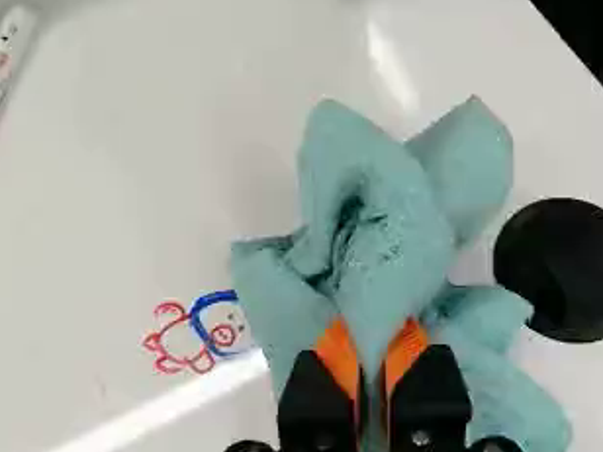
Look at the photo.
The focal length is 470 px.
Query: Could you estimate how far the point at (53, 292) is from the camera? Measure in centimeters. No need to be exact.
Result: I'd say 31 cm.
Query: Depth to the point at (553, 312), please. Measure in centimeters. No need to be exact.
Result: Roughly 25 cm.
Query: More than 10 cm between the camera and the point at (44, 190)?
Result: Yes
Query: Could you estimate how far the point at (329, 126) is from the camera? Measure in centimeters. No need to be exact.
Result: Roughly 19 cm.
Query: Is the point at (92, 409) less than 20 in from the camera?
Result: Yes
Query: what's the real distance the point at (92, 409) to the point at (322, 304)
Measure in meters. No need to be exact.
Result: About 0.17 m.
